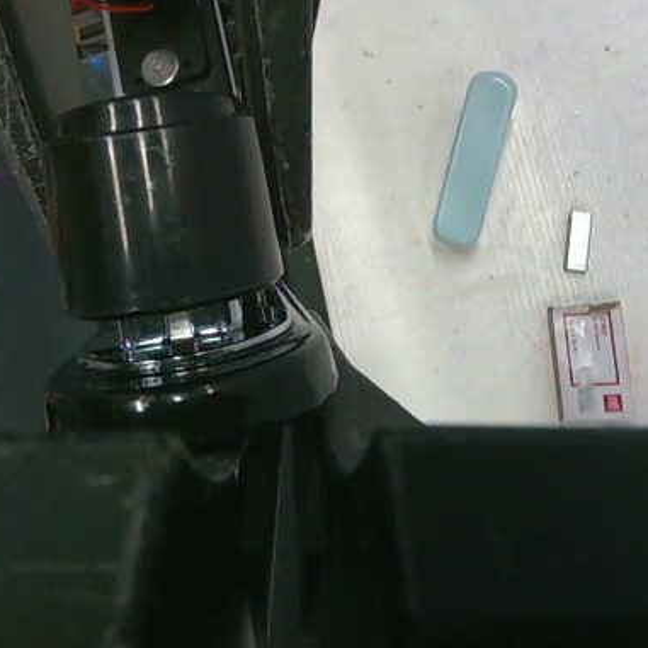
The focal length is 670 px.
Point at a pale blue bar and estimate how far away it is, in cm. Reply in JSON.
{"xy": [475, 157], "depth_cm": 38.9}
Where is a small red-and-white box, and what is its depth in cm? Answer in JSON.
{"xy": [585, 364], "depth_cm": 38.6}
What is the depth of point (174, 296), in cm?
8.1
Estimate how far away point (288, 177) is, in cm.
10.0
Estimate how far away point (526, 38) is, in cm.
43.7
